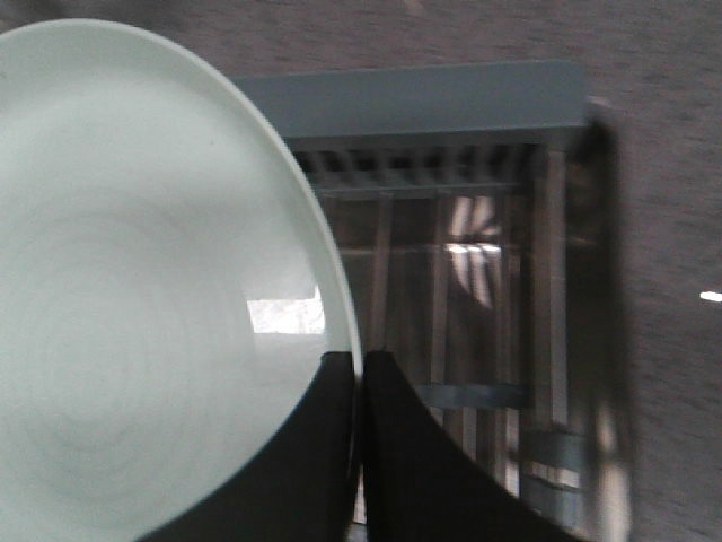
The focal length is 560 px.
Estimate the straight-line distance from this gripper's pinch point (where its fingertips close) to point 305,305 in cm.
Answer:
3.2

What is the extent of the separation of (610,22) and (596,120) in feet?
0.172

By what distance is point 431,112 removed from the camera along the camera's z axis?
0.264 metres

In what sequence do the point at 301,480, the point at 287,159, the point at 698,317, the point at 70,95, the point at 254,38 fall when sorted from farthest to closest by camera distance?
the point at 254,38
the point at 698,317
the point at 70,95
the point at 287,159
the point at 301,480

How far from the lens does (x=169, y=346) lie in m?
0.155

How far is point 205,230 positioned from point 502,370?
0.617 ft

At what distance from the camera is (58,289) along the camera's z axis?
16.7 cm

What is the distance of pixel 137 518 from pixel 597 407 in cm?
17.6

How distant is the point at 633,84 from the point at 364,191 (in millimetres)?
146

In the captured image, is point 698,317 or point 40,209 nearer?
point 40,209

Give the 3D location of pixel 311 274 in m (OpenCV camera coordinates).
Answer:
(-0.013, 0.006, 0.144)

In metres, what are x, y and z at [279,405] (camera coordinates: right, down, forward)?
(-0.021, 0.040, 0.144)

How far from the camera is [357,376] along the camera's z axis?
0.344 ft

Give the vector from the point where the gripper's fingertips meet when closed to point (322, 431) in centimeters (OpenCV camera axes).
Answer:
(-0.6, -0.3, -3.7)

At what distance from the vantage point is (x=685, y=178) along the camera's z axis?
0.781 ft

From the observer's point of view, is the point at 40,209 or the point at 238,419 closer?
the point at 238,419

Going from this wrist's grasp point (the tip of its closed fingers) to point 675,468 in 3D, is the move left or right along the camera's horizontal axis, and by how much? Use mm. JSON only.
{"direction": "right", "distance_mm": 115}

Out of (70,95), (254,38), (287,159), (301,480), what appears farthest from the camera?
(254,38)

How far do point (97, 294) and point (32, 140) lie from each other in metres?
0.052

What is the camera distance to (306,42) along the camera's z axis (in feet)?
0.952

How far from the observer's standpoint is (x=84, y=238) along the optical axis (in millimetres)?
166

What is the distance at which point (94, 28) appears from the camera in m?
0.144

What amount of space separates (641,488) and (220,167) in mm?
188

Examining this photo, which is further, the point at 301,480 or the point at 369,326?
the point at 369,326

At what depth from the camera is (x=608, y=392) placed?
228 millimetres

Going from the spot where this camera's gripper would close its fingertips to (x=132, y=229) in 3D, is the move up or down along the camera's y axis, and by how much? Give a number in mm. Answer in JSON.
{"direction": "up", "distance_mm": 36}

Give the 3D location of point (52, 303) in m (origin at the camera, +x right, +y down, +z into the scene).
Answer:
(-0.092, 0.015, 0.167)
